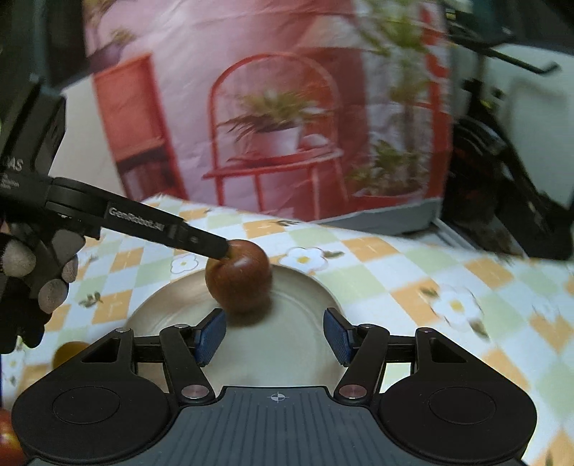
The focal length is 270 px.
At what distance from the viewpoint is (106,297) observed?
30.3 centimetres

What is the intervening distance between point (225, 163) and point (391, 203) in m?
0.655

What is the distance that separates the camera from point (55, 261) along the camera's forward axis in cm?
13.8

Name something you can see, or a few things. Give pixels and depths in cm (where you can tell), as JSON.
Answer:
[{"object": "plate", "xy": [305, 287], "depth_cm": 24.3}, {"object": "red fruit", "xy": [9, 441]}, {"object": "orange-brown fruit", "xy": [70, 353]}]

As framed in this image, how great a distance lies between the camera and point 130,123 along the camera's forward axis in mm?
661

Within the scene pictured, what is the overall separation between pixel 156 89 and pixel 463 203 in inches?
50.00

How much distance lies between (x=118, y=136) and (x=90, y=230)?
28.15 inches

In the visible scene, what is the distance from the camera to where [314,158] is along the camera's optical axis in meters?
0.842

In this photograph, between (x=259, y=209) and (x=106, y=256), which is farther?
(x=259, y=209)

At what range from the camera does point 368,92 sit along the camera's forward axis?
2.441 ft

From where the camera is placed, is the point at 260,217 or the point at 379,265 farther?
the point at 260,217

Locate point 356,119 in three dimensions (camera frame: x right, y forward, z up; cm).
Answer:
(27.4, 79.3, 44.2)

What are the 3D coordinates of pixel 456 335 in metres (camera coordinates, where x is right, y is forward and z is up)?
(0.159, 0.186, -0.074)

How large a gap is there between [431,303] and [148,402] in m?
0.251

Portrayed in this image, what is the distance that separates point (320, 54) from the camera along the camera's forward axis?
656mm

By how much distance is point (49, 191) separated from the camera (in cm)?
10.1

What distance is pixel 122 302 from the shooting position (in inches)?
11.51

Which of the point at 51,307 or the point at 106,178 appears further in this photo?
the point at 106,178
